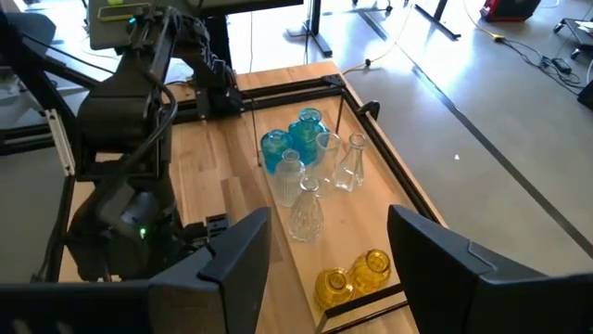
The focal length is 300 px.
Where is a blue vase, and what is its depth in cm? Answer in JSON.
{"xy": [276, 140], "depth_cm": 60.4}
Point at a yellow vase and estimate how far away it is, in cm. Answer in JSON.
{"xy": [334, 289], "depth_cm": 42.5}
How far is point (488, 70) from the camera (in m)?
2.613
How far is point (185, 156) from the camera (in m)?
0.744
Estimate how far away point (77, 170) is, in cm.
28.7
